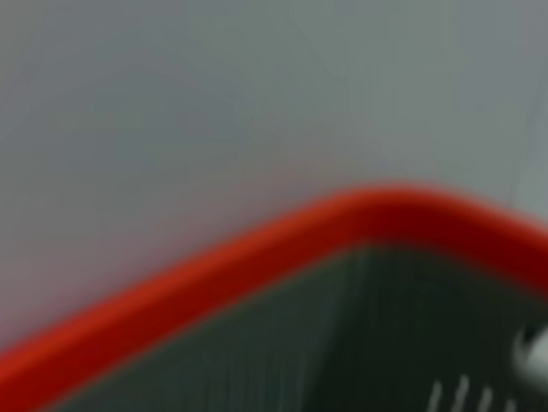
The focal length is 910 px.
Depth of the spot at pixel [367, 102] from the viewer in meters? Roughly is fine.
0.38
Need to know the nearer one: the spot at pixel [192, 59] or the spot at pixel [325, 120].
spot at pixel [192, 59]
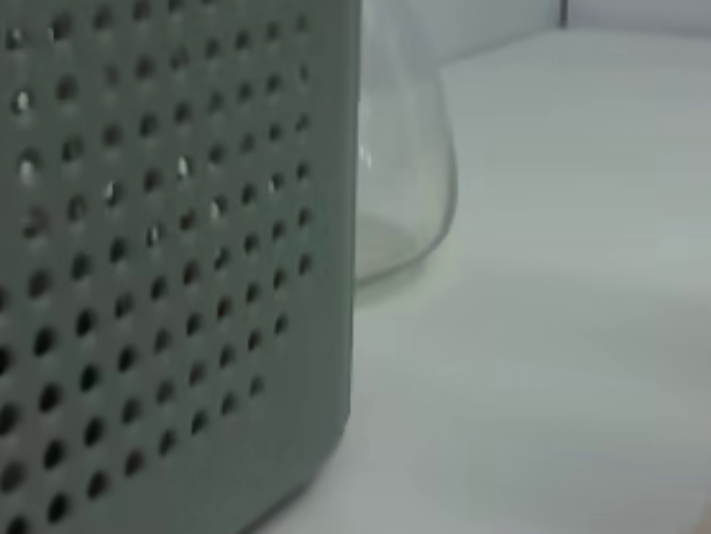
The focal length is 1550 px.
Depth of the spot at pixel [182, 394] from the viewer in meters? Roughly is fine.
0.30
Need to know the nearer one: the spot at pixel [494, 399] or the spot at pixel [44, 272].
spot at pixel [44, 272]
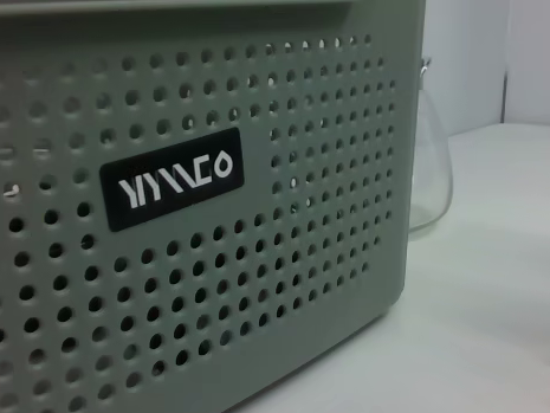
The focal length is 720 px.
Depth of the spot at pixel [167, 60] from the viewer in meters? Roughly is fine.
0.23
Need to know the nearer one: the spot at pixel [13, 285] or the spot at pixel [257, 202].
spot at pixel [13, 285]
